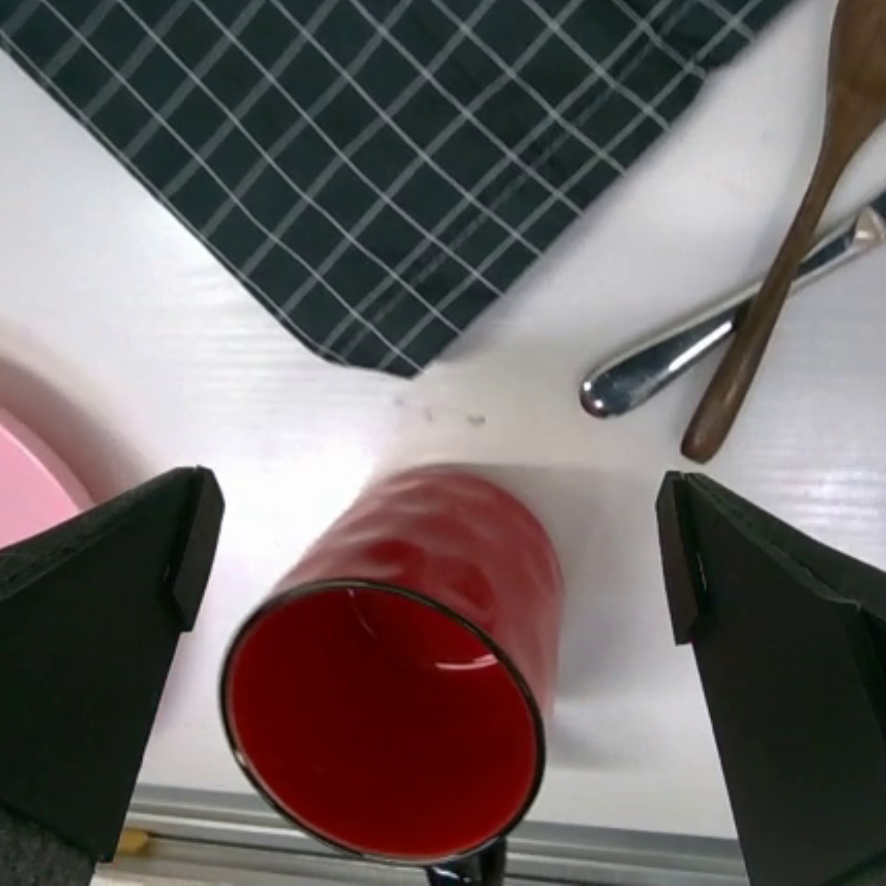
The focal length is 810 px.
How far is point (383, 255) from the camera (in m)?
0.245
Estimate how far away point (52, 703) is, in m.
0.097
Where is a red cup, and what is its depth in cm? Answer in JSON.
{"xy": [391, 674], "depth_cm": 28.2}
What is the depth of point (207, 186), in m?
0.253
